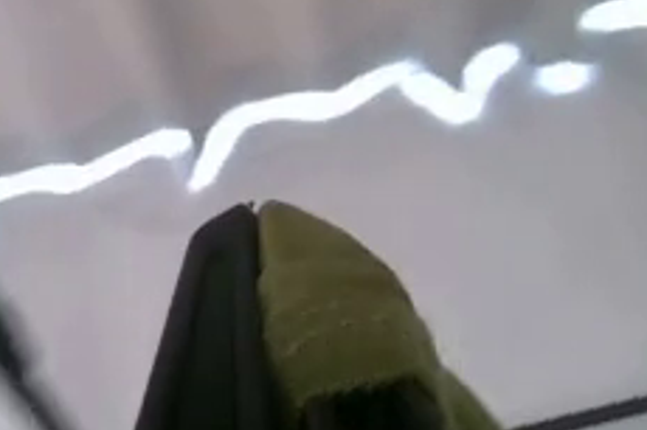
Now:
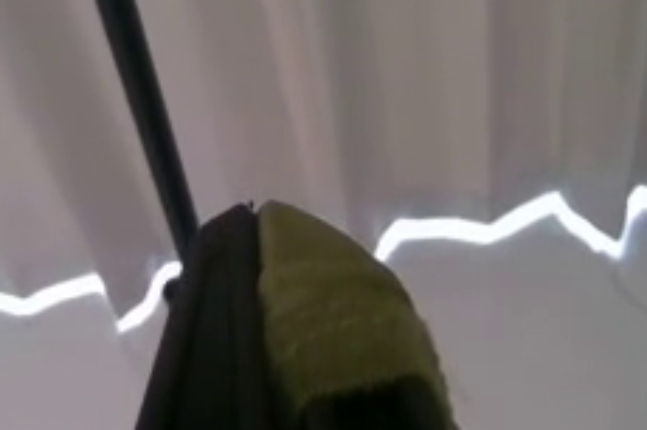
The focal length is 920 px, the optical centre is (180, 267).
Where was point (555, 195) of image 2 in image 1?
[397, 62]
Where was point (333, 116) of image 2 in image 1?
out of view
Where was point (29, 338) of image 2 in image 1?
out of view
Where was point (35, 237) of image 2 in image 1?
out of view
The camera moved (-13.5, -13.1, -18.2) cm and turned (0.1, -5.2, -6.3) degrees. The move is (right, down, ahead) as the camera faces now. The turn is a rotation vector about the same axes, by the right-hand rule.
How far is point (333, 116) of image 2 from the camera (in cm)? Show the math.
In image 1: out of view, so can't triangulate
Estimated depth ≈ 131.2 cm
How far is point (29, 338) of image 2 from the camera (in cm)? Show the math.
In image 1: out of view, so can't triangulate
Estimated depth ≈ 160.6 cm
